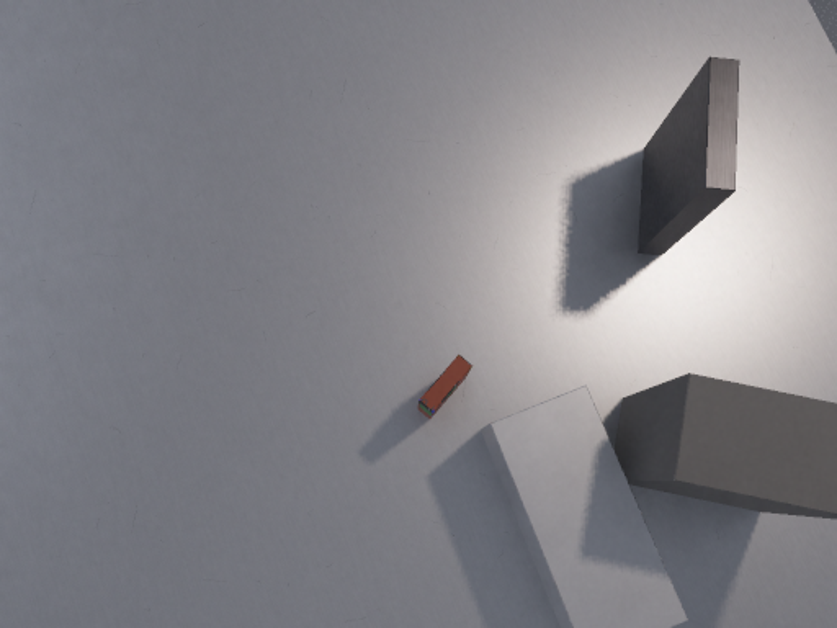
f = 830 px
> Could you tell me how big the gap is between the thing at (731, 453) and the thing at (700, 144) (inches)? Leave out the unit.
5
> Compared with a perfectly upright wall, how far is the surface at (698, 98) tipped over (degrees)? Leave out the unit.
0
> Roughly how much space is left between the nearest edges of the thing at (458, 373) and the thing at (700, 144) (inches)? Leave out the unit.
7
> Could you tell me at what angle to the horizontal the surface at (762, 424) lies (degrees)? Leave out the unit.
0
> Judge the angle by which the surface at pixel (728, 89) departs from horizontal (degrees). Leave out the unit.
1
